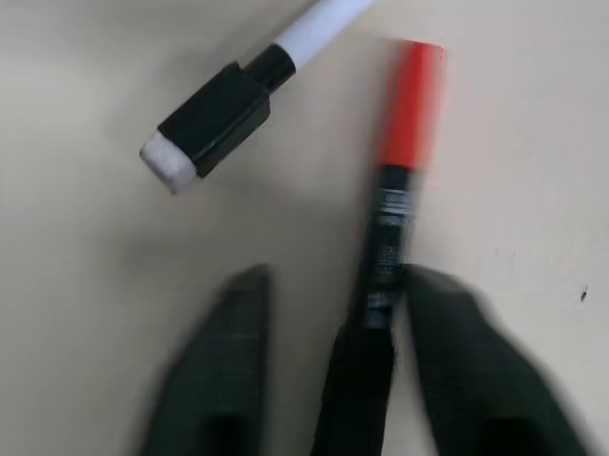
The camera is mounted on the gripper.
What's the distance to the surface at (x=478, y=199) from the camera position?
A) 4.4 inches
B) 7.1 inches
A

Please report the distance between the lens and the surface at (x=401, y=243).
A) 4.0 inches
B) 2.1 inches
A

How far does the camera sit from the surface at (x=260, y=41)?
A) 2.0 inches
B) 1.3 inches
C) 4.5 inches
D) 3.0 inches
C

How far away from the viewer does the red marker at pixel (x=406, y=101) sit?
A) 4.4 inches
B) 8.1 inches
A

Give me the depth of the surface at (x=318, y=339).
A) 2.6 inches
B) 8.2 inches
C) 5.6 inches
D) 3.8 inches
D

